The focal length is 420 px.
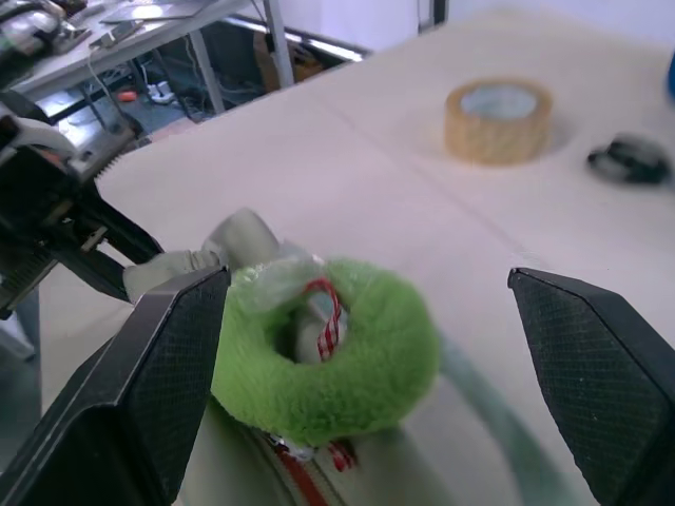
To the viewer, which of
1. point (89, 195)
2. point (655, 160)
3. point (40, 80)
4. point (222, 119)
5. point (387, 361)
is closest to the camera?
point (387, 361)

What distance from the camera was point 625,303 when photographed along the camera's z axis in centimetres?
7.3

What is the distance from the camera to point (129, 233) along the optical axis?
0.718ft

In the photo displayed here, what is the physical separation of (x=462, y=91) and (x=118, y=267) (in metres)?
0.369

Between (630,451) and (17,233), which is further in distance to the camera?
(17,233)

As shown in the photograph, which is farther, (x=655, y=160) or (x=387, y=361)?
(x=655, y=160)

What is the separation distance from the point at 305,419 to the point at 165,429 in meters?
0.087

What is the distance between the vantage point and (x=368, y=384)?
0.147 metres

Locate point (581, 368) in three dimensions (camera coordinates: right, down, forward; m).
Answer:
(0.045, 0.021, 0.075)

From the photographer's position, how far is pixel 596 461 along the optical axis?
0.232 ft

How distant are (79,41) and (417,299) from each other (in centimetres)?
118.8

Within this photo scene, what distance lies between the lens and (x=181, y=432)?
0.233ft

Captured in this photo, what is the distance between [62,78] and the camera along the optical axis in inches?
36.88

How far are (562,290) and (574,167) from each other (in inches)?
13.57

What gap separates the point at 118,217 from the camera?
0.216 meters

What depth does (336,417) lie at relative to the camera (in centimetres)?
14.5

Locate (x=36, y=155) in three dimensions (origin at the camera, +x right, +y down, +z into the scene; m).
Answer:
(-0.133, -0.044, 0.185)

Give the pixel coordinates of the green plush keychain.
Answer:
(333, 364)
